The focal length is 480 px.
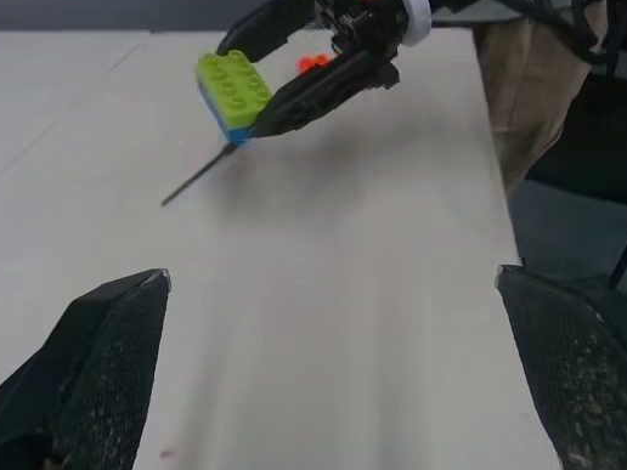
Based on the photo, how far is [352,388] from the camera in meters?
0.24

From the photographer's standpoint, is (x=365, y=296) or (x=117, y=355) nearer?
(x=117, y=355)

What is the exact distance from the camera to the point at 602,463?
0.07 meters

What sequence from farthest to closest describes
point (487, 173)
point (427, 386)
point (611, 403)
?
point (487, 173), point (427, 386), point (611, 403)

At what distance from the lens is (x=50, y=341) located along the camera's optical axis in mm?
66

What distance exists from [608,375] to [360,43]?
25.0cm

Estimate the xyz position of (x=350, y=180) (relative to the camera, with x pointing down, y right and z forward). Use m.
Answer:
(-0.043, 0.029, 0.374)

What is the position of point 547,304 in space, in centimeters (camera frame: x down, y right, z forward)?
(1.2, 4.1, 8.4)

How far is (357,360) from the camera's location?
255 millimetres

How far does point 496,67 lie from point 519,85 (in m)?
0.05

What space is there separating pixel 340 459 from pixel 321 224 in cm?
16.3

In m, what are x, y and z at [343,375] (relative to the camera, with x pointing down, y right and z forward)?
(0.073, 0.016, 0.248)

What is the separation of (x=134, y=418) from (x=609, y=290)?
8.0 centimetres

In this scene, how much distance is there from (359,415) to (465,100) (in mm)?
345

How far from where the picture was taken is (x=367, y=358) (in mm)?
256

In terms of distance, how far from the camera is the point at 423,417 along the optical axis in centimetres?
23.1

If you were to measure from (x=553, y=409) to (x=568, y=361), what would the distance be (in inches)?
0.41

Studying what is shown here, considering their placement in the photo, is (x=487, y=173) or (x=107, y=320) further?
(x=487, y=173)

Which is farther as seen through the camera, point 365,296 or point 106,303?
point 365,296

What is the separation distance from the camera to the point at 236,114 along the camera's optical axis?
0.898 feet

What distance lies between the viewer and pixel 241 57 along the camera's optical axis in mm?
311

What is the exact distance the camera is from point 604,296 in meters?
0.07

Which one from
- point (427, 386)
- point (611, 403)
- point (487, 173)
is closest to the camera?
point (611, 403)
